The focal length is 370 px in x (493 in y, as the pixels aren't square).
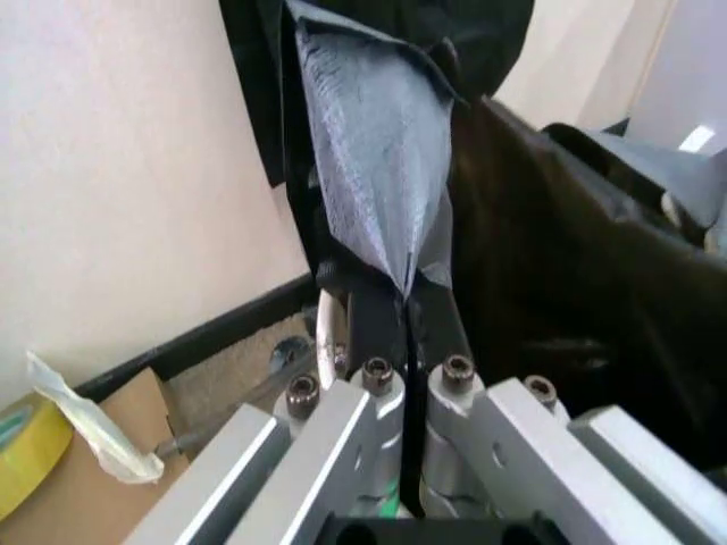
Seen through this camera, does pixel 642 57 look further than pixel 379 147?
Yes

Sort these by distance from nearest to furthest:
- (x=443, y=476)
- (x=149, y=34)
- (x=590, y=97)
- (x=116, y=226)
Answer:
(x=443, y=476) → (x=149, y=34) → (x=116, y=226) → (x=590, y=97)

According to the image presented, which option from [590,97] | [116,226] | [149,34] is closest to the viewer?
[149,34]

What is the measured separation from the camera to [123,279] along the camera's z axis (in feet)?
1.411

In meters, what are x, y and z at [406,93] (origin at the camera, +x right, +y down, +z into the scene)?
(0.014, -0.045, 0.121)

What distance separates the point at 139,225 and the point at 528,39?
523 mm

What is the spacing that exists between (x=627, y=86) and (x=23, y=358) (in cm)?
94.2

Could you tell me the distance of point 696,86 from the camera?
1.922 feet

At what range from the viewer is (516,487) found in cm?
7.2

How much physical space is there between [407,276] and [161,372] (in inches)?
20.19

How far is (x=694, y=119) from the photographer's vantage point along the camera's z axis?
23.68 inches

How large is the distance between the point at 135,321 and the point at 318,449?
0.491 meters

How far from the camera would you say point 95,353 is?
18.30 inches

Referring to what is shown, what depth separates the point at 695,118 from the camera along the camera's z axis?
600 millimetres

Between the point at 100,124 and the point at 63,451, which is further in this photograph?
the point at 63,451

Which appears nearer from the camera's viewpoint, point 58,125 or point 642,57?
point 58,125

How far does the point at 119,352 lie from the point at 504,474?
0.539 meters

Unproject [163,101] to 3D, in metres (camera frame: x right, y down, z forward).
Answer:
(-0.194, -0.127, 0.351)

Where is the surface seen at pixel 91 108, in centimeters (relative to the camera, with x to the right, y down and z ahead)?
(-24.8, -11.5, 32.9)

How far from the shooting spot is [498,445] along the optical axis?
0.253 ft

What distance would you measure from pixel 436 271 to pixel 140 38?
332mm

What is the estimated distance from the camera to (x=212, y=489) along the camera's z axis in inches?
2.50

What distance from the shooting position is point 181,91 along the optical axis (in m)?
0.354
